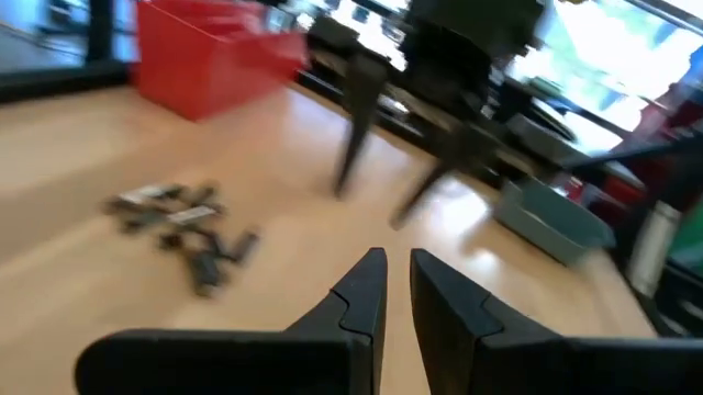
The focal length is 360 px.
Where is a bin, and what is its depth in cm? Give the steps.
Pixel: (538, 225)
Edges: (503, 190), (592, 248)
Apparent size = sqrt((592 - 503)^2 + (248 - 190)^2) = 106 px
Real size ≈ 13.8 cm
Depth = focal length * real size / apparent size = 360 * 13.8 / 106 = 46.9 cm
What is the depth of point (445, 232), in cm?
43.6
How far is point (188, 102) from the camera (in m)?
0.393
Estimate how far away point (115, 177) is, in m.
0.289
